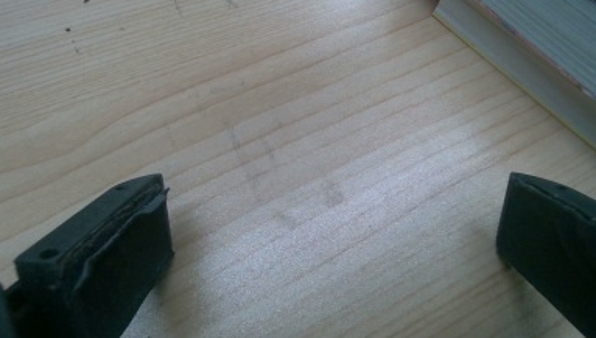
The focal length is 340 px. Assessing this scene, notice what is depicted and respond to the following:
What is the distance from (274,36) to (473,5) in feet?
0.243

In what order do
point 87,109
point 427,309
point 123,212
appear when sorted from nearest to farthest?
point 123,212 → point 427,309 → point 87,109

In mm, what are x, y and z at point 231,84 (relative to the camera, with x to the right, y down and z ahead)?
(-25, -31, 123)

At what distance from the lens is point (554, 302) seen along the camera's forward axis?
0.072 m

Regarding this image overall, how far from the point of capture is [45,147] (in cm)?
11.3

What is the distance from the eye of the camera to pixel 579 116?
10.9cm

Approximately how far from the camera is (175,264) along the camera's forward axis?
96mm

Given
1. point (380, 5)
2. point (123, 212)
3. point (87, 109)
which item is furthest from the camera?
point (380, 5)

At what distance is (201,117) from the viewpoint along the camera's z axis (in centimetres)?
11.7

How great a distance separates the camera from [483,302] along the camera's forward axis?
0.299 ft

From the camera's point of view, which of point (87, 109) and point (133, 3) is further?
point (133, 3)

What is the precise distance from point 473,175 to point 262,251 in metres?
0.070

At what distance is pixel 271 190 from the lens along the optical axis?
10.5 centimetres

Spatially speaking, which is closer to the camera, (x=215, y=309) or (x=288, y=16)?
(x=215, y=309)

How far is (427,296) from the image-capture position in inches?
3.62

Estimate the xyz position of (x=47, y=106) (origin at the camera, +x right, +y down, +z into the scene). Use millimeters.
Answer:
(-90, -22, 120)

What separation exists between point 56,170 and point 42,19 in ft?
0.245

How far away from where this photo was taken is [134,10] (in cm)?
14.1

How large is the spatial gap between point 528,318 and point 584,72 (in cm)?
7.2

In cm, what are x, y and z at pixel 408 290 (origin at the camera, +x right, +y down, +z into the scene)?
(3.0, 3.3, 9.3)

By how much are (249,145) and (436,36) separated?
0.086 meters

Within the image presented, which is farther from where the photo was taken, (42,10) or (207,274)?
(42,10)

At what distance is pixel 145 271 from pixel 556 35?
0.428ft
